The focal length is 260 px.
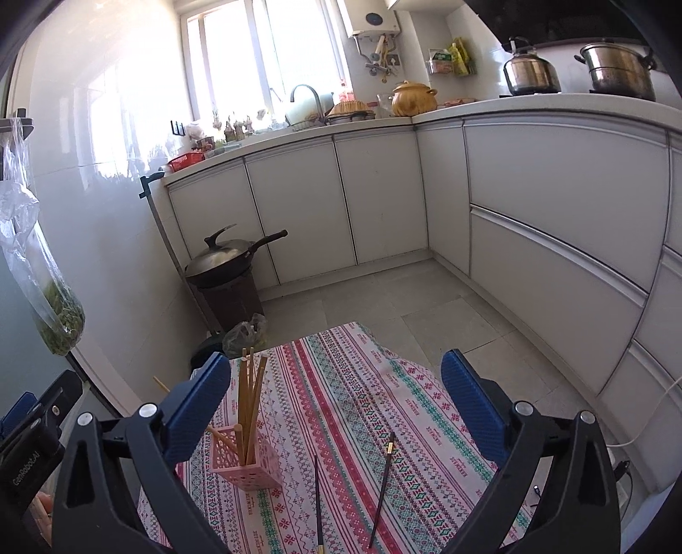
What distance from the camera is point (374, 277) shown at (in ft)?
4.47

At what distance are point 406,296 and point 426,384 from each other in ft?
2.45

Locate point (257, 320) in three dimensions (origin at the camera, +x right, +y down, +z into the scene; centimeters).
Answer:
(-32.4, 15.4, 102.7)

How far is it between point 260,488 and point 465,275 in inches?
43.03

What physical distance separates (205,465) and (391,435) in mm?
335

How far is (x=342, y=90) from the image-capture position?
139.4 centimetres

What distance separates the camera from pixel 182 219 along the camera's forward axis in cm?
105.5

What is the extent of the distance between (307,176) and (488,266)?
2.731 ft

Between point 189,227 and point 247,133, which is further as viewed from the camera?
point 247,133

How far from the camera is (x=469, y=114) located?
0.64 metres

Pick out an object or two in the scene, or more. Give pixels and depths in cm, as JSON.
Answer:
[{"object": "pink lattice holder", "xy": [245, 458], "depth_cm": 29.5}, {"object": "dark bin", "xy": [226, 277], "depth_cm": 93.2}, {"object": "striped tablecloth", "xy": [341, 392], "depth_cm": 45.5}]

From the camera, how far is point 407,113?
3.261ft

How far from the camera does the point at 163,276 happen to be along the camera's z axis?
2.885 ft

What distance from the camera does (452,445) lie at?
315 millimetres

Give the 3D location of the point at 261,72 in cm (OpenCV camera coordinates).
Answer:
(-50.8, -141.7, 130.3)

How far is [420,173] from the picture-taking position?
3.795ft

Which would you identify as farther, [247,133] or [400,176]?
[247,133]

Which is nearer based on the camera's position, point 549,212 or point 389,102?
point 549,212
